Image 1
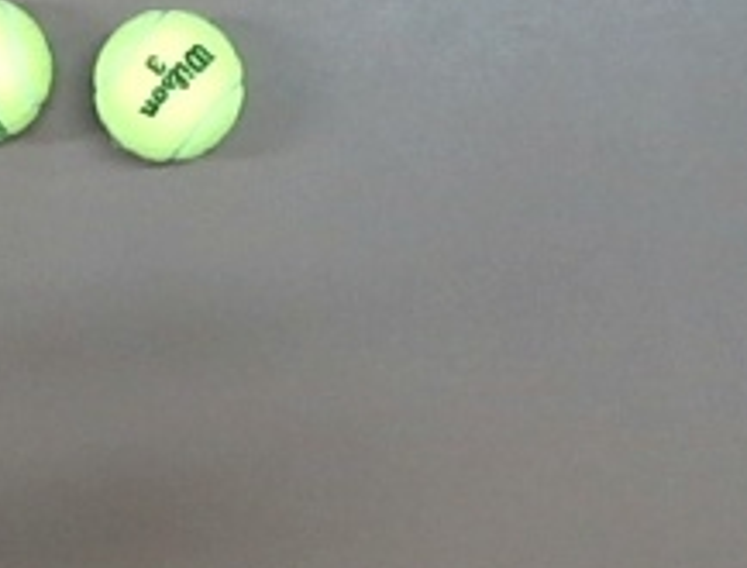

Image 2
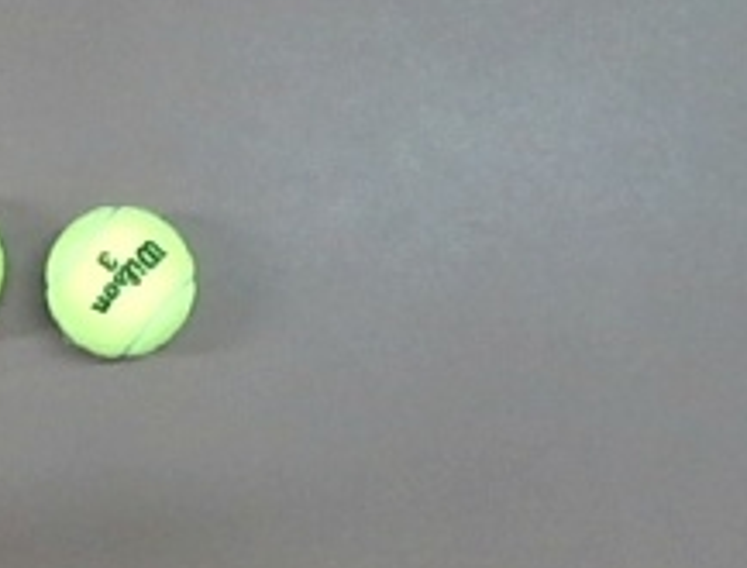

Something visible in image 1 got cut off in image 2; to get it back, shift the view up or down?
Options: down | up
down
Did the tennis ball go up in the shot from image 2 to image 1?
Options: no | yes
yes
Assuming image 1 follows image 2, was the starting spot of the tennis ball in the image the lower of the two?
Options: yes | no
yes
